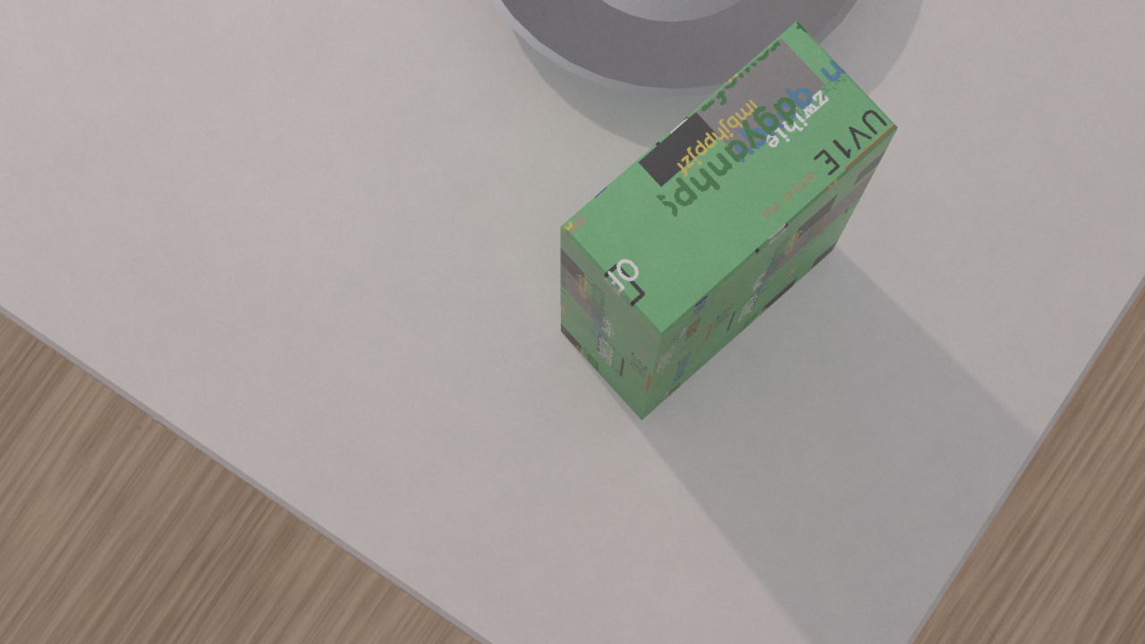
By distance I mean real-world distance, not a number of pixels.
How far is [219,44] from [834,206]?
247mm

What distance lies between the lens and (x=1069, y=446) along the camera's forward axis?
1410 millimetres

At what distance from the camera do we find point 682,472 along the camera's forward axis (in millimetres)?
794

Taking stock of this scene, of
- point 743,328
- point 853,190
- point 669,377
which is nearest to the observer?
point 853,190

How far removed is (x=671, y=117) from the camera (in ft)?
2.68

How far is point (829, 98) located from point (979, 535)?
0.676 feet

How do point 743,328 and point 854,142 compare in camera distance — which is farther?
point 743,328

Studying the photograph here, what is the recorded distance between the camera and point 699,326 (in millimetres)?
691

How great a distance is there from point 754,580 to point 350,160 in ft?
0.66

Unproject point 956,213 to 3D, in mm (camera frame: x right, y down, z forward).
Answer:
(133, -38, 811)

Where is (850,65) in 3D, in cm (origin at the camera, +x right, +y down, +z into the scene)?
(9.7, -9.0, 82.1)

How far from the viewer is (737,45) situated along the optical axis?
0.81 metres

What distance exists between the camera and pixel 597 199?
2.116 ft

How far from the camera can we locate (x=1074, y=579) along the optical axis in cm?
139.5

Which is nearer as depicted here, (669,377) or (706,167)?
(706,167)

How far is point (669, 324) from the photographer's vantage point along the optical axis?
639 mm

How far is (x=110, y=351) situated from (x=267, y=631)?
24.09 inches

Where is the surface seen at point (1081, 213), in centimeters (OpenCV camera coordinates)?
(17.6, -3.8, 81.2)

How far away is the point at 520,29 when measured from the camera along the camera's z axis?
2.620ft

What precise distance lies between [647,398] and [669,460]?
53 millimetres

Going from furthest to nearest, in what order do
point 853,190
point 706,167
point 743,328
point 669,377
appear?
point 743,328
point 669,377
point 853,190
point 706,167

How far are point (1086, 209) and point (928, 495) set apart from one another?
0.12 meters
